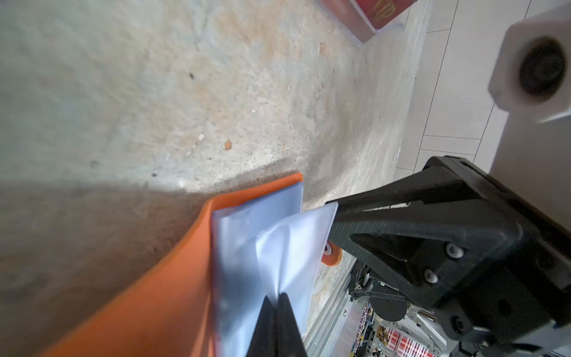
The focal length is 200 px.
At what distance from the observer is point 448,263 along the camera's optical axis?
102mm

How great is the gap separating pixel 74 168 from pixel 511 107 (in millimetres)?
158

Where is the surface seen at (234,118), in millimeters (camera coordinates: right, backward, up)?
(-16, -78, 26)

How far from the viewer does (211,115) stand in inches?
2.75

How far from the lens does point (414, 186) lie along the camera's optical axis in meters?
0.119

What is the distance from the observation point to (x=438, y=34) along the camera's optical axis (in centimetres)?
50.8

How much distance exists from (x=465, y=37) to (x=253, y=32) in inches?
27.10

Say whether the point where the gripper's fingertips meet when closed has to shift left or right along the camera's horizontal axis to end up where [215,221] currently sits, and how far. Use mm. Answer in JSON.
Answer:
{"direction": "left", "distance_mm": 21}

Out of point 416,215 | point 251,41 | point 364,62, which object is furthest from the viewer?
point 364,62

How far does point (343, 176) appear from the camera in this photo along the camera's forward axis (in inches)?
8.15

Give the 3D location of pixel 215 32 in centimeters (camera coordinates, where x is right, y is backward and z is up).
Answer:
(-1.9, -6.5, 4.8)

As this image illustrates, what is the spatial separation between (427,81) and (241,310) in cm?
70.5

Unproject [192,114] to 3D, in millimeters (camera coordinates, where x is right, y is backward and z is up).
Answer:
(-27, -64, 23)

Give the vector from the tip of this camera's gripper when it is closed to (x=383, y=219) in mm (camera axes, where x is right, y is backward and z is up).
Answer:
(59, -12, 36)

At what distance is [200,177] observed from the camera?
7.2 centimetres

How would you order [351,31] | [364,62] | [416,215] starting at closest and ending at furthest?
[416,215] → [351,31] → [364,62]

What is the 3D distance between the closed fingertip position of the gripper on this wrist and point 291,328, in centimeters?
2.6

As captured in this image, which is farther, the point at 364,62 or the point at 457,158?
the point at 364,62

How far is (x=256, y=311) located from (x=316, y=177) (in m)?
0.094

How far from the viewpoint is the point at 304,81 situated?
111 mm

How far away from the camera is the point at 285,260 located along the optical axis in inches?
4.00

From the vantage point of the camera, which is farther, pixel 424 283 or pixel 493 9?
pixel 493 9

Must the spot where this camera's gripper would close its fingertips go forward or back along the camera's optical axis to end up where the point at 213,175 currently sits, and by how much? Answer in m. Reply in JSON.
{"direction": "back", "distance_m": 0.018}

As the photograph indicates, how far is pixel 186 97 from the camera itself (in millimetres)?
62

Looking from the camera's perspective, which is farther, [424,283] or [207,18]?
[424,283]

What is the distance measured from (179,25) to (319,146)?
0.108 meters

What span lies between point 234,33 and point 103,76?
0.145ft
